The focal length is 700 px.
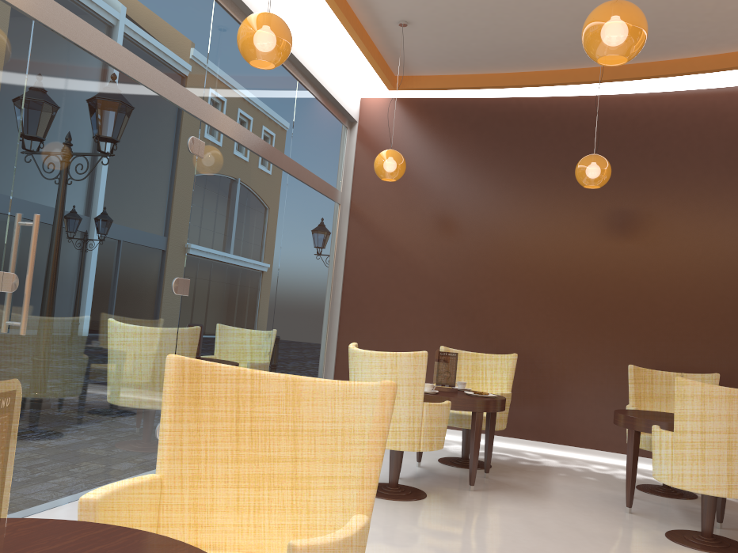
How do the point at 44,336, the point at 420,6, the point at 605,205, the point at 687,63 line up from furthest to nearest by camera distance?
the point at 605,205 > the point at 687,63 > the point at 420,6 > the point at 44,336

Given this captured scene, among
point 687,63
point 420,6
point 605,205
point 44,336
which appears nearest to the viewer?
point 44,336

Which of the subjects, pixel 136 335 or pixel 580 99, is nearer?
pixel 136 335

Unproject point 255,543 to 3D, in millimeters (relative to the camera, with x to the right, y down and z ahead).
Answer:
(-334, 784, 2061)

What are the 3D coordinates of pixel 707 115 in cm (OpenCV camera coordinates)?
(336, -160, 694)

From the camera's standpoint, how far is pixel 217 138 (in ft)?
17.3

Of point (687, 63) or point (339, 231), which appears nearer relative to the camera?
point (687, 63)

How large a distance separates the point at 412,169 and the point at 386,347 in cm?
205

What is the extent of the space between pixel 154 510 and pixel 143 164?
2910 mm

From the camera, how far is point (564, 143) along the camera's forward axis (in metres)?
7.52

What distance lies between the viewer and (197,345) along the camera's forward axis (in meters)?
5.21

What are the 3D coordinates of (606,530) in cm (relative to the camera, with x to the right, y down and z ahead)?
(150, 161, 442)

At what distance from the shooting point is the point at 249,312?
19.7 feet

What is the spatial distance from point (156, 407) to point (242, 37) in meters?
2.50

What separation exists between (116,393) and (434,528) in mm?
2086

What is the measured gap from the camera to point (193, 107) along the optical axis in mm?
4913

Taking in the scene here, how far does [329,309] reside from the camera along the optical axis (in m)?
8.01

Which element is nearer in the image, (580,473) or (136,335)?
(136,335)

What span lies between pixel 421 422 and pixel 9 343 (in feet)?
8.23

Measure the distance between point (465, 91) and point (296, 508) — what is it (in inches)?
262

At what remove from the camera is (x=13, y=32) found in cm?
335

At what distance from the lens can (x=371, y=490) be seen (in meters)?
1.80

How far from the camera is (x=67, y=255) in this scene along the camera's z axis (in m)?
3.81
